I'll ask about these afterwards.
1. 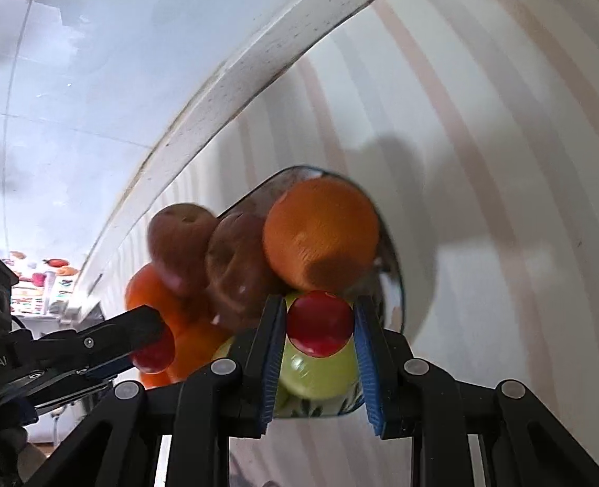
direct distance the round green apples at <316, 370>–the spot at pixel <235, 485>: 0.247 meters.
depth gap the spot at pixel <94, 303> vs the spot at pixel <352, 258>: 0.539 meters.
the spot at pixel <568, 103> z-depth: 0.112 meters.
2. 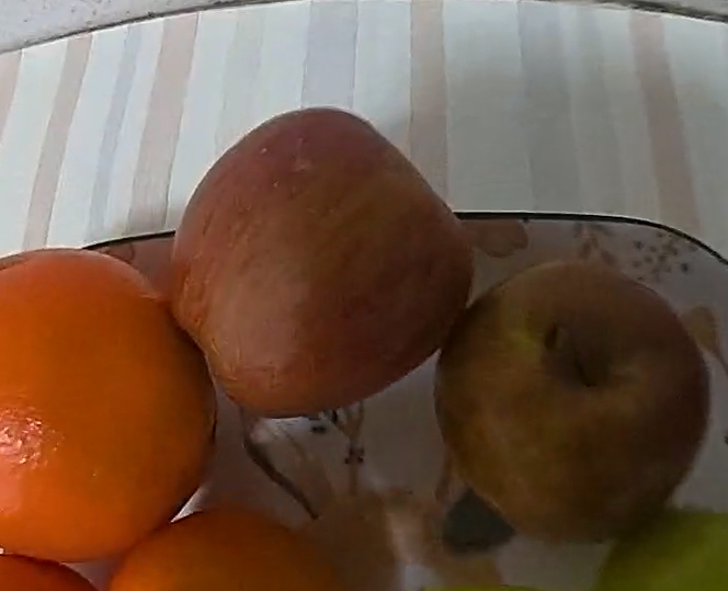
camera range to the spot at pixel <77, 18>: 0.248 meters.
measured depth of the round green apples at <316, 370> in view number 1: 0.147 meters.
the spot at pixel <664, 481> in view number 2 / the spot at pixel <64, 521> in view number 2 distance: 0.131 meters.
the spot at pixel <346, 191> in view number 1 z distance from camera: 0.141 meters.
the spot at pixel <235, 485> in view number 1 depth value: 0.271 meters.
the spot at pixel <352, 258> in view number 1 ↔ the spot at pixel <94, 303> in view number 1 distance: 0.771 meters.
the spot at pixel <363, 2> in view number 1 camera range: 0.203 meters.
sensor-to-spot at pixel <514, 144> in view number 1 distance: 0.135 meters.
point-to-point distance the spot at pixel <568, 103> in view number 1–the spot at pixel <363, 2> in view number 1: 0.176 meters.
